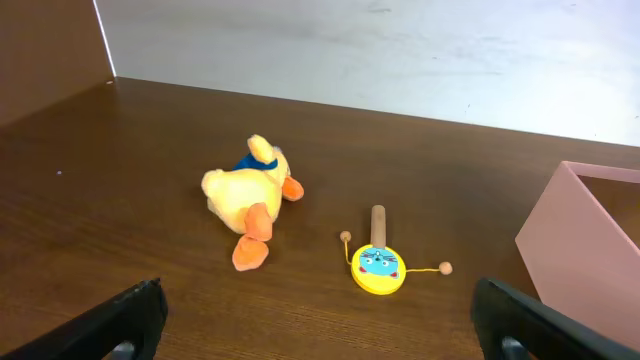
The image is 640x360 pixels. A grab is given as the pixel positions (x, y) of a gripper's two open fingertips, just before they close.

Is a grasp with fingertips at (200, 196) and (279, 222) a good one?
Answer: Yes

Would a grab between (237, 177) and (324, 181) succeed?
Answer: No

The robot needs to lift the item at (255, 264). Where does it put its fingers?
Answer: [[201, 195], [280, 214]]

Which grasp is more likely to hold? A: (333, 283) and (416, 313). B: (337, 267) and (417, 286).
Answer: B

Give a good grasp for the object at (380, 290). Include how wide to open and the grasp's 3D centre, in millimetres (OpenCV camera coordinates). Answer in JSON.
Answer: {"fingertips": [[355, 243], [398, 249]], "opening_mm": 43, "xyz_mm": [56, 66, 327]}

